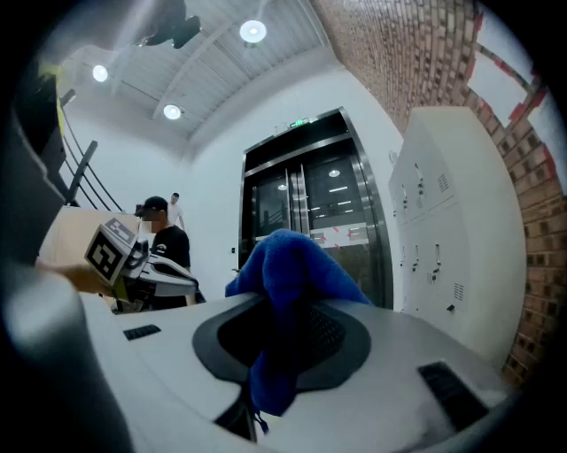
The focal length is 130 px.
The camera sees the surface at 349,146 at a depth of 59.1 inches.
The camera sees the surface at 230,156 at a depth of 91.1 inches.
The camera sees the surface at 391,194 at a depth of 42.3 inches.
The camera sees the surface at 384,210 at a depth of 45.2 inches.
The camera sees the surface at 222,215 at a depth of 87.7 inches.
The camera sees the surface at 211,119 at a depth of 117.8 inches.
